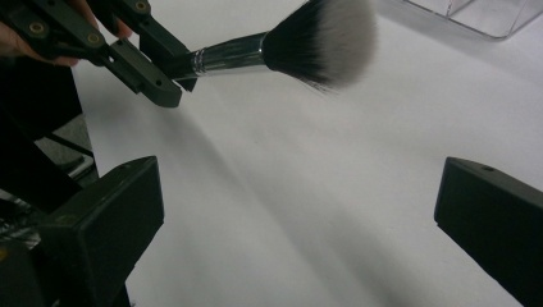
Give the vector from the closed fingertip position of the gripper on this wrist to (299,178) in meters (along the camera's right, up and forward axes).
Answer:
(0.009, -0.010, 0.070)

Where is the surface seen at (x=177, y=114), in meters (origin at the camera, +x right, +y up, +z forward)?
(-0.082, 0.034, 0.243)

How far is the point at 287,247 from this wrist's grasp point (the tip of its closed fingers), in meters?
0.07

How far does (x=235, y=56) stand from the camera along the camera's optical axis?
0.10 m

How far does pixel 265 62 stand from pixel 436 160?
0.415 feet

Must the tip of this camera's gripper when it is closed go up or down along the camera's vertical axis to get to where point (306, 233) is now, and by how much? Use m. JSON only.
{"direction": "down", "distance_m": 0.041}

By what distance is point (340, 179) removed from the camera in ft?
0.57

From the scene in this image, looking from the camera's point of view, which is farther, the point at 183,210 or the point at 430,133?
the point at 183,210

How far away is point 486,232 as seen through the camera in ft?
0.24

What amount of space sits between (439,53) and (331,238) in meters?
0.16

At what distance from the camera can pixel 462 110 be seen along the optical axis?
17.5cm

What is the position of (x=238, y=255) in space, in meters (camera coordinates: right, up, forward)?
(-0.019, -0.062, 0.168)

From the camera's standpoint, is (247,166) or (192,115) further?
(192,115)

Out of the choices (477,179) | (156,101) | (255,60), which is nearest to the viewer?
(477,179)

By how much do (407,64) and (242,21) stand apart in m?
0.17

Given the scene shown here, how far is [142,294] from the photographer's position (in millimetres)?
171

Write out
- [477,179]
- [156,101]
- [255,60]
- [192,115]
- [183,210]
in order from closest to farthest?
[477,179], [255,60], [156,101], [183,210], [192,115]

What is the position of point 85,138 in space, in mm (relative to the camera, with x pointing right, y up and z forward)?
(-872, 68, 1298)

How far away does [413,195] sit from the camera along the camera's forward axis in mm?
158

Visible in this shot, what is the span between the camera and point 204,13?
31.8cm

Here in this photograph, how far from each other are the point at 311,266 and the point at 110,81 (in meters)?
0.28

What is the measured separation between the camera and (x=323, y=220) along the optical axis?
0.16m

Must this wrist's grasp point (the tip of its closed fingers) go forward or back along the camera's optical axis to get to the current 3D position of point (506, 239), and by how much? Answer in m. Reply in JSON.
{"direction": "back", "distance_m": 0.044}

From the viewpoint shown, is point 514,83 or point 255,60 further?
point 514,83

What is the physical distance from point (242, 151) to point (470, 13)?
202 mm

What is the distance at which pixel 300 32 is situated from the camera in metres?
0.09

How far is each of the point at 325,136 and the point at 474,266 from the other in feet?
0.35
